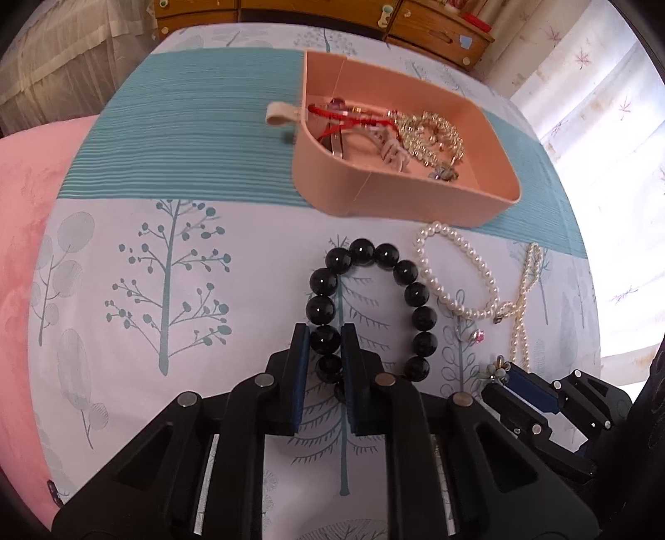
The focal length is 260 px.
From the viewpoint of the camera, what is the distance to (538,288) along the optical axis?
18.9 centimetres

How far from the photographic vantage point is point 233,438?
51 mm

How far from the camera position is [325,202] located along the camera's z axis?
152mm

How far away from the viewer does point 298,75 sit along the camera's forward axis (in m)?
0.21

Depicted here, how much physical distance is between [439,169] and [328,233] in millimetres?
111

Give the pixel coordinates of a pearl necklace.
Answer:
[524,291]

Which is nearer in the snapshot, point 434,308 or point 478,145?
point 434,308

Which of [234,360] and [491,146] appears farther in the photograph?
[491,146]

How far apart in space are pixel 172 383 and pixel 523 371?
22.0 centimetres

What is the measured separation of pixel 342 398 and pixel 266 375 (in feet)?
0.21

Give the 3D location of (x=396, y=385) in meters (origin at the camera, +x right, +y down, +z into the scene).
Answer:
(0.023, 0.040, 0.073)

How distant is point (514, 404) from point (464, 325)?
0.229ft

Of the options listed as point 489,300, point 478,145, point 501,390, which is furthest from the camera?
point 478,145

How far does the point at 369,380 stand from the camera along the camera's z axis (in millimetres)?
80

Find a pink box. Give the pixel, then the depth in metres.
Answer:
(399, 195), 0.143 metres

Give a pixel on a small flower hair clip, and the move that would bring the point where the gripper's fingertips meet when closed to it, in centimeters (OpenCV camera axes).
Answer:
[499, 370], offset (12.0, 4.1, 0.3)

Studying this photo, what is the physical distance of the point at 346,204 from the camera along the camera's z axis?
15.0 cm

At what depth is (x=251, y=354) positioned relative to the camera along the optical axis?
0.12 meters

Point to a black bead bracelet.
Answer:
(416, 293)

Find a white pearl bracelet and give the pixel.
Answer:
(457, 270)

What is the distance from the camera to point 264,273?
141 millimetres

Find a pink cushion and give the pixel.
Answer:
[25,208]

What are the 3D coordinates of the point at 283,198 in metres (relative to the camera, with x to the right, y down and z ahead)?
(-0.027, -0.040, 0.159)
